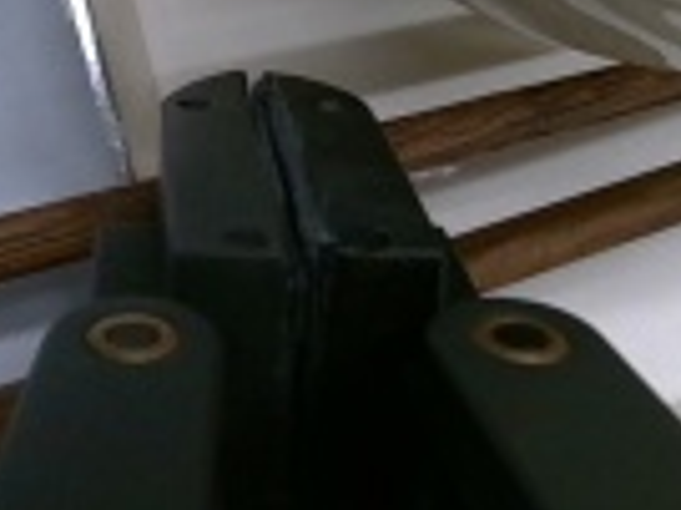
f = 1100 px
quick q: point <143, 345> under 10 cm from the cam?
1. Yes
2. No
1. Yes
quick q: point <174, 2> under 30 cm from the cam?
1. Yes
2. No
1. Yes
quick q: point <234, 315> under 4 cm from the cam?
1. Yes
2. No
2. No
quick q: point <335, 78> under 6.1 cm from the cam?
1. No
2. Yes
1. No
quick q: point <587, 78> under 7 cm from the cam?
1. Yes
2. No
2. No
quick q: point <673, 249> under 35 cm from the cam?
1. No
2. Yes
2. Yes
